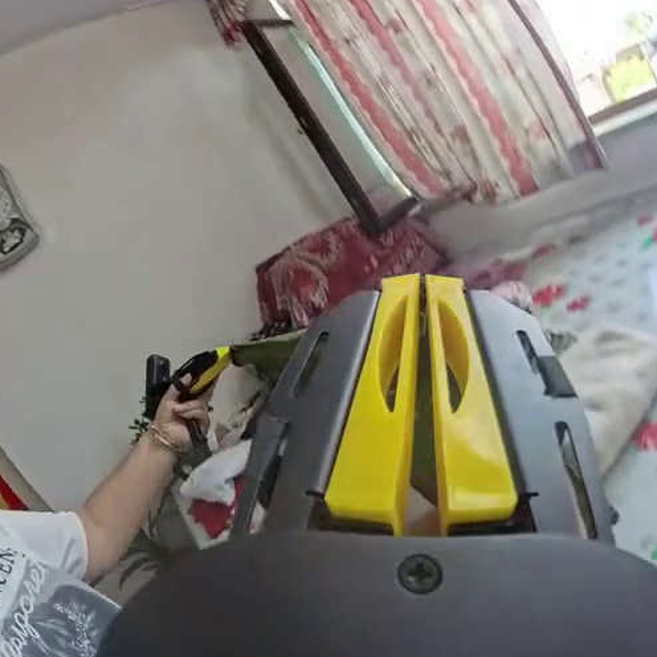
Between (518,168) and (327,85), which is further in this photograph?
(327,85)

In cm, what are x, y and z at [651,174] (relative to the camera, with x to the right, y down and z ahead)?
(156.5, -73.9, 126.0)

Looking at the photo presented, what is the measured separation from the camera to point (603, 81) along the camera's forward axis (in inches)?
50.46

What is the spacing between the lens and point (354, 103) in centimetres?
206.9

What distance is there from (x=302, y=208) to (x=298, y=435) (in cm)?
263.5

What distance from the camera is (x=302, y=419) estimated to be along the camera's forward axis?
0.260ft

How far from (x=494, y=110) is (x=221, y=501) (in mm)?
2141

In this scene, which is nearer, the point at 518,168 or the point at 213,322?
the point at 518,168

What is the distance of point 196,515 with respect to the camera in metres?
1.414

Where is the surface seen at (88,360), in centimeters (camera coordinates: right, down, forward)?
(-129.9, 19.8, 182.3)

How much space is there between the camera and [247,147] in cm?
238.2

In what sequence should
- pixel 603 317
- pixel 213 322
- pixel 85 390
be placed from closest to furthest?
pixel 603 317, pixel 85 390, pixel 213 322

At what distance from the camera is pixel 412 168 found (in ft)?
6.943

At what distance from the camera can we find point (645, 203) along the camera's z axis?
1.290 metres

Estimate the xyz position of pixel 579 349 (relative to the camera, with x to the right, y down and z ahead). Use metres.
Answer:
(0.642, 0.068, 0.818)

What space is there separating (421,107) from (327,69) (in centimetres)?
71.6

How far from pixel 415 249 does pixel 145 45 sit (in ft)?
7.911

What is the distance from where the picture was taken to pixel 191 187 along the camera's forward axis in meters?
2.194

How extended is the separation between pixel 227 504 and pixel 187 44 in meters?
2.888

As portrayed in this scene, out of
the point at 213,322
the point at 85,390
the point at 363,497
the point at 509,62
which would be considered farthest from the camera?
the point at 213,322

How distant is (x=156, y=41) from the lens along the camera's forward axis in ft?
6.740

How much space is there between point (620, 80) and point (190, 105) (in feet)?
8.675
